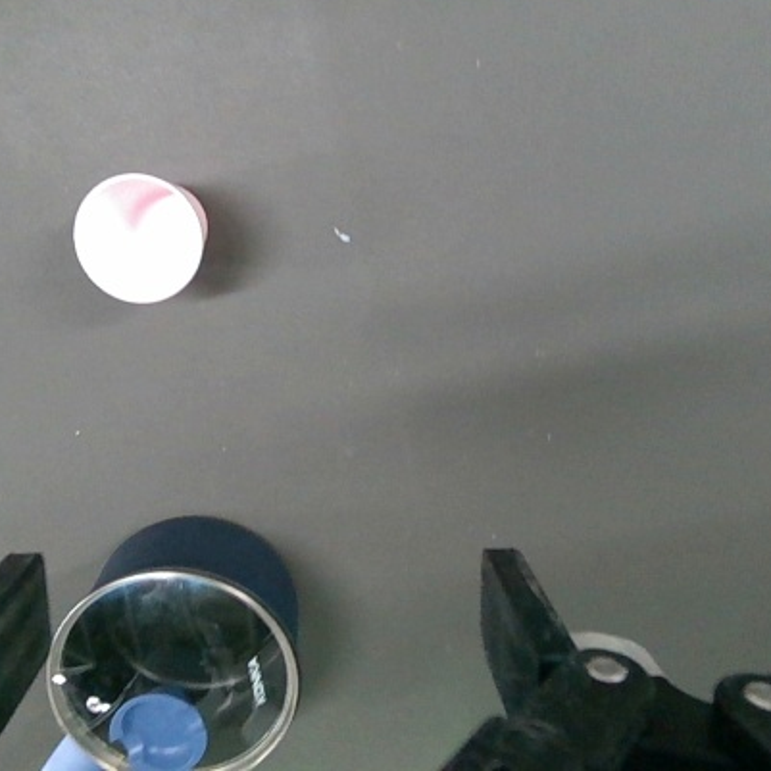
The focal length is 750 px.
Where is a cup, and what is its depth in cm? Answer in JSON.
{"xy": [139, 227], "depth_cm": 46.2}
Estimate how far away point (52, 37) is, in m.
0.493
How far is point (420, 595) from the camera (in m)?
0.581
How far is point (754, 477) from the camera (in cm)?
55.1
